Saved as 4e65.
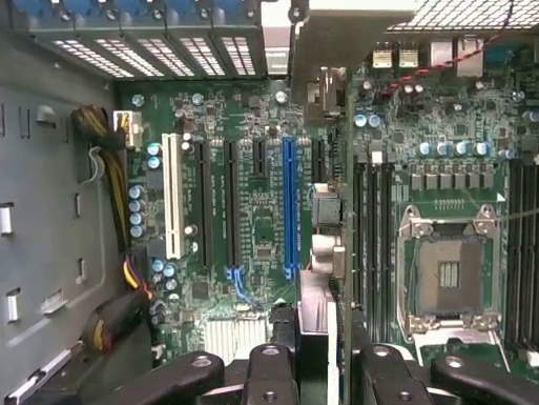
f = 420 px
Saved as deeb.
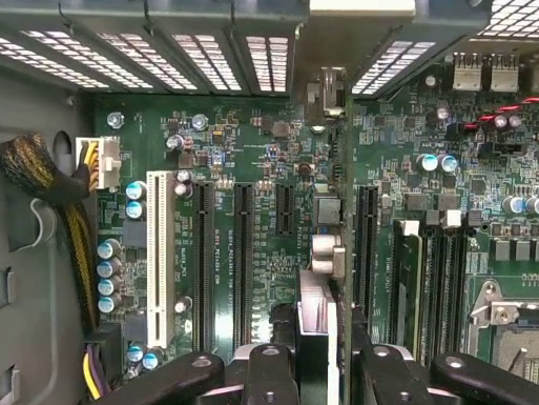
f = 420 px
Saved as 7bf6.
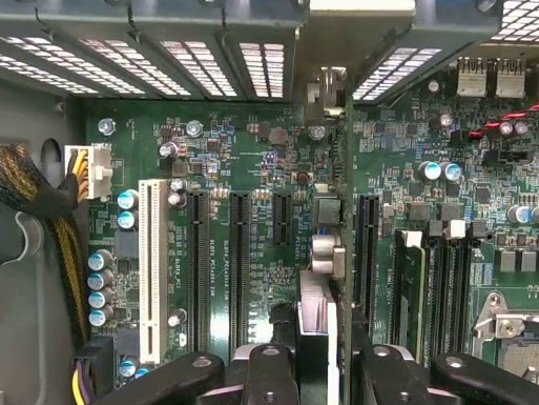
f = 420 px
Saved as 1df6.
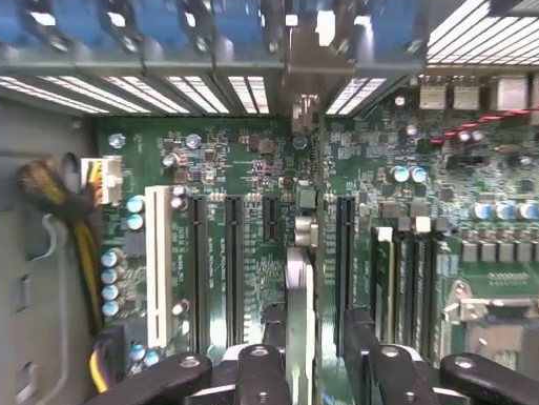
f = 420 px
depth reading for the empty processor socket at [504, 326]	0.230 meters
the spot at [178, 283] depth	0.235 meters
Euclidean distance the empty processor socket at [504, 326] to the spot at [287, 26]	0.211 meters
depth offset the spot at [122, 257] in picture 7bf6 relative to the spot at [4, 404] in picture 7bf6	0.045 meters
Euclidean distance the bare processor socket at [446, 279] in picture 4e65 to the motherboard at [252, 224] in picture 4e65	0.147 meters
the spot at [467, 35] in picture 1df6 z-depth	0.148 meters
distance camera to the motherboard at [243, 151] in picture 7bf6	0.201 meters
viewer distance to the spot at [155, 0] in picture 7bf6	0.090 meters
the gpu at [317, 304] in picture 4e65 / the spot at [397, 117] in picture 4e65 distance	0.203 meters
